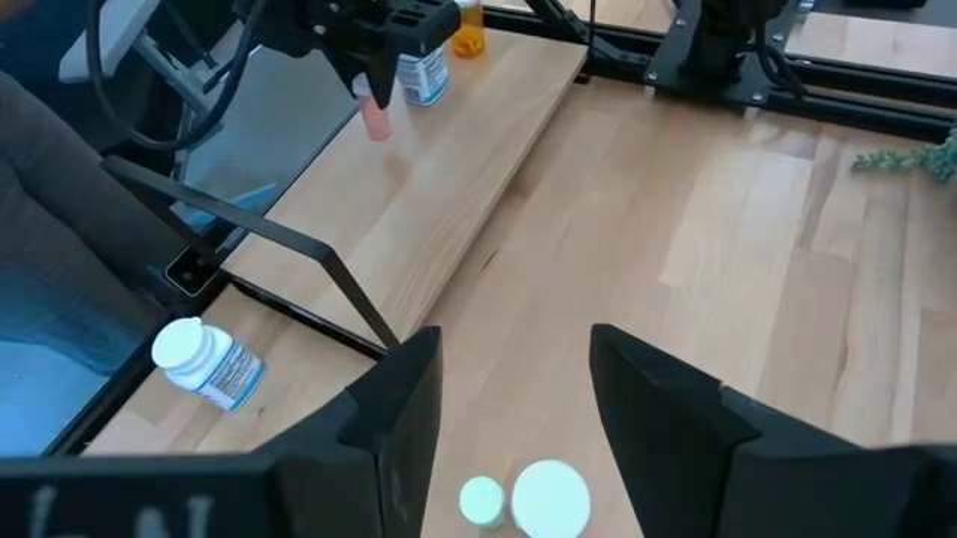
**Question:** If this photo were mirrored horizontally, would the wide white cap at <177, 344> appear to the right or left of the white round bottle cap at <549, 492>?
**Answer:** Right

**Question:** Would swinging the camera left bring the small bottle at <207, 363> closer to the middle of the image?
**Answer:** Yes

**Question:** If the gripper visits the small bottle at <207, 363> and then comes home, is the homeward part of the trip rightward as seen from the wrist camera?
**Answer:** Yes

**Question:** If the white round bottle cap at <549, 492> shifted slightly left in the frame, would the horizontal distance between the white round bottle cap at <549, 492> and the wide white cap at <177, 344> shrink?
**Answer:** Yes

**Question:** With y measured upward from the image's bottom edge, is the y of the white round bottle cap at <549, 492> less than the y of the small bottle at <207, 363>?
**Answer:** Yes

